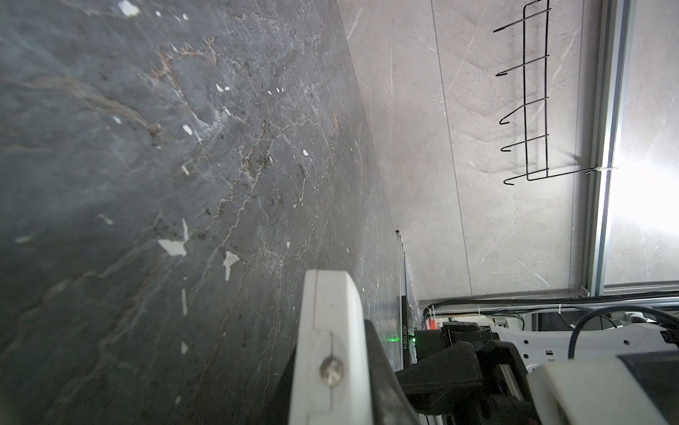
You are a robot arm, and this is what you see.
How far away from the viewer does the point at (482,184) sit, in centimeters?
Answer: 61.7 centimeters.
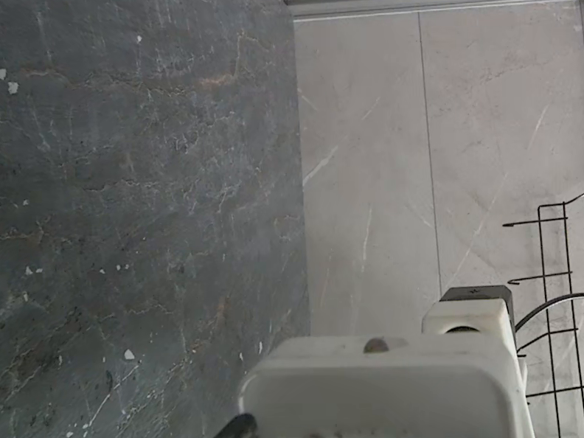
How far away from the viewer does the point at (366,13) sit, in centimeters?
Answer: 73.3 centimeters.
